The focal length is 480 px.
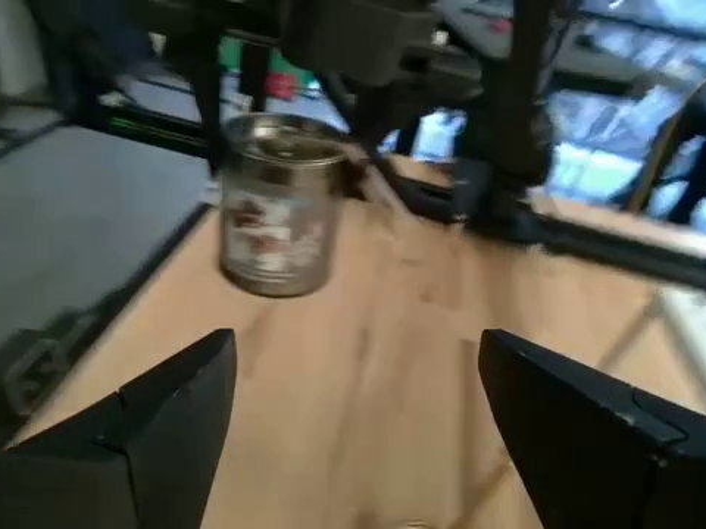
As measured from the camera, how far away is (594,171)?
327.8 centimetres

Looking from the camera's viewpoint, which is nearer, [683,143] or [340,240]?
[340,240]

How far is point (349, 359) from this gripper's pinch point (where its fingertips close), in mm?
340

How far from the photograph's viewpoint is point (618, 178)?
322.7cm

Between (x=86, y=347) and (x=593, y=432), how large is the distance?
0.414m

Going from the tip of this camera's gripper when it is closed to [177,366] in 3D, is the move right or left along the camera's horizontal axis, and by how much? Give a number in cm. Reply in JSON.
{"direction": "left", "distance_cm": 3.4}

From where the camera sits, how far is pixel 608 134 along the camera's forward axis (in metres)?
3.394

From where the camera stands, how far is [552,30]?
46.2 cm

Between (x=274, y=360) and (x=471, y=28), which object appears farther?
(x=471, y=28)

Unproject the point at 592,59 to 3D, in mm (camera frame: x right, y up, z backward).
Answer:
(541, 467, -1109)

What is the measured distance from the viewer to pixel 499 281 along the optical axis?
23.20 inches

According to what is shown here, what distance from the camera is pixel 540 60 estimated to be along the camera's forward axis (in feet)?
1.578

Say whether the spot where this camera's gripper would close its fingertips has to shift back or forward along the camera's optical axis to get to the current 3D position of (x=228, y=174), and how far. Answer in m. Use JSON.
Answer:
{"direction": "forward", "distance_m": 0.150}

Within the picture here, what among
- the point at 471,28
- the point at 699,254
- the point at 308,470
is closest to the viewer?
the point at 308,470

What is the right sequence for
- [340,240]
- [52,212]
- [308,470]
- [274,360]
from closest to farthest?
[308,470], [274,360], [340,240], [52,212]

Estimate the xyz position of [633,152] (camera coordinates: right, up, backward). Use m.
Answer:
(1.941, 0.783, -3.413)

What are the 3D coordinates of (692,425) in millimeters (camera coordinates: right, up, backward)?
(45, -21, -66)

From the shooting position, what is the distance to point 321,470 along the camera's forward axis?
0.351 metres

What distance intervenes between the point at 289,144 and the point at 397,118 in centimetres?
6.2

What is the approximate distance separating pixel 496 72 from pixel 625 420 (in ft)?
3.171

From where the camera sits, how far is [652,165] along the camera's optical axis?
2335mm

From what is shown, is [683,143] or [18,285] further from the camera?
[683,143]

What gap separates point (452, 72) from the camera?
0.816ft

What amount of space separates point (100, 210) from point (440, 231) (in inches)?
66.39

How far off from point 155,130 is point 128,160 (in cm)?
173.8

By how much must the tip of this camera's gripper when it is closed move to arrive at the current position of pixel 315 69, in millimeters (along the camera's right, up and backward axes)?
(-19, 98, -84)

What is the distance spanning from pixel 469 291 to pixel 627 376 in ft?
0.583
